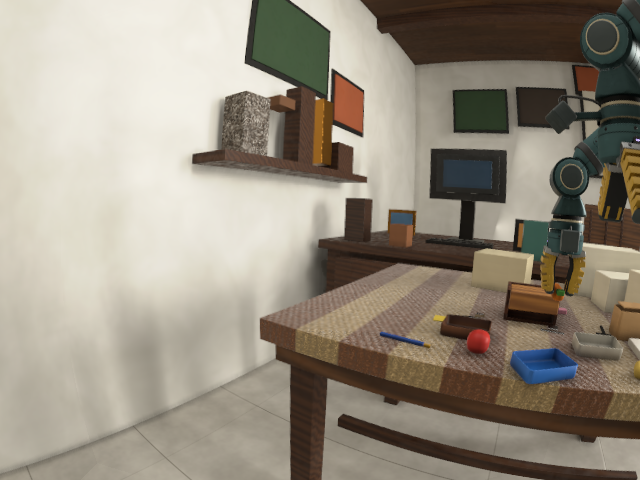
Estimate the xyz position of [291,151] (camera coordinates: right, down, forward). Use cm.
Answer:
(-16.9, -52.3, 189.9)

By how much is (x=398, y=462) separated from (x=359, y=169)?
242.6 cm

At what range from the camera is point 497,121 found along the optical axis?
3.693m

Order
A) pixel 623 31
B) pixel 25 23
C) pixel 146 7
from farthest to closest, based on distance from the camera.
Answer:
1. pixel 146 7
2. pixel 25 23
3. pixel 623 31

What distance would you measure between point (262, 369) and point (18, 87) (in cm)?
201.2

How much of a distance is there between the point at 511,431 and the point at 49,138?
2427mm

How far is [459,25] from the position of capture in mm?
2957

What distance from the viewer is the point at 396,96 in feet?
12.093

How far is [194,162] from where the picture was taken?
1.476 meters

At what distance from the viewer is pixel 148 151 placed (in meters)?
1.277

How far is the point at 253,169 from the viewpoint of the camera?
1.773m

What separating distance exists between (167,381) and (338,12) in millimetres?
3045

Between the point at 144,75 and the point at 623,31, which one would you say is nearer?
the point at 623,31

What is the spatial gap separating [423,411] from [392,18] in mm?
3659

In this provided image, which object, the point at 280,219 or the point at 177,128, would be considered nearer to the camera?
the point at 177,128

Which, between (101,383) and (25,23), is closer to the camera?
(25,23)

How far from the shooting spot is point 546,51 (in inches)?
118.13

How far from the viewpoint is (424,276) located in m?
1.386

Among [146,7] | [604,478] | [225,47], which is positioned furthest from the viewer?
[225,47]

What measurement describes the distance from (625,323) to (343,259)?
1.707m

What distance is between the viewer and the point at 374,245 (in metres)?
2.092

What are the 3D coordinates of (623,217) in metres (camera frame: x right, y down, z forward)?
(2.793, -0.207, 2.121)

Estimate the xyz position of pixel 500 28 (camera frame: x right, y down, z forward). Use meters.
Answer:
(2.045, -2.396, 2.807)
